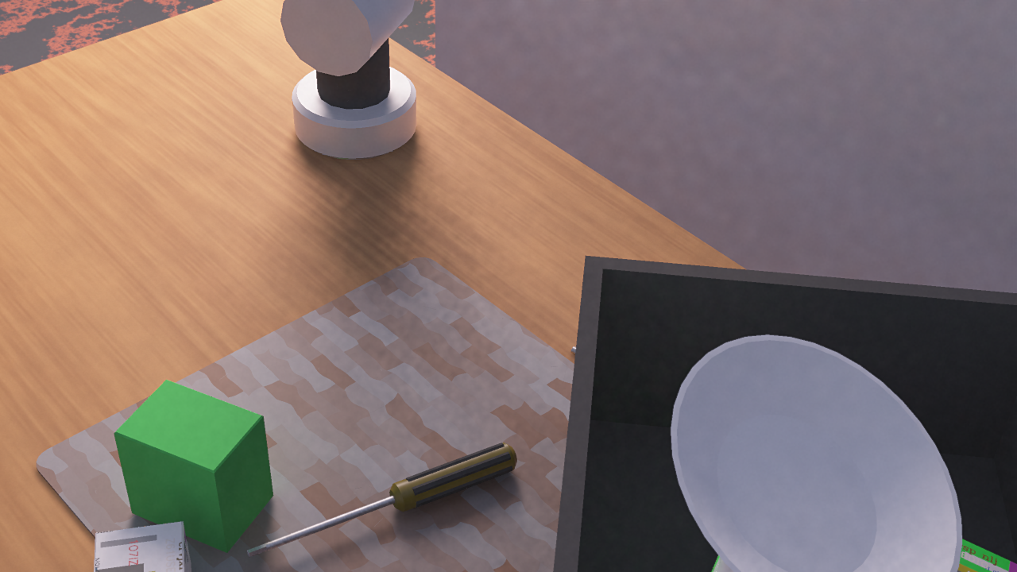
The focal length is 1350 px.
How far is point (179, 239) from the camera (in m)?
0.946
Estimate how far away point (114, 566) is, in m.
0.679
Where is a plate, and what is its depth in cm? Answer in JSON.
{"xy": [810, 465], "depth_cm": 65.0}
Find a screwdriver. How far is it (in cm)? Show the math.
Pixel: (422, 488)
Edges: (248, 553), (515, 453)
Span in pixels = √((515 - 248)² + (553 - 453)²) = 285 px
True span ≈ 15.8 cm
Depth = focal length · true span / span in pixels = 1350 · 15.8 / 285 = 74.8 cm
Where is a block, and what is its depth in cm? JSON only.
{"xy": [195, 464], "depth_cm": 69.5}
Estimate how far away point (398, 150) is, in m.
1.038
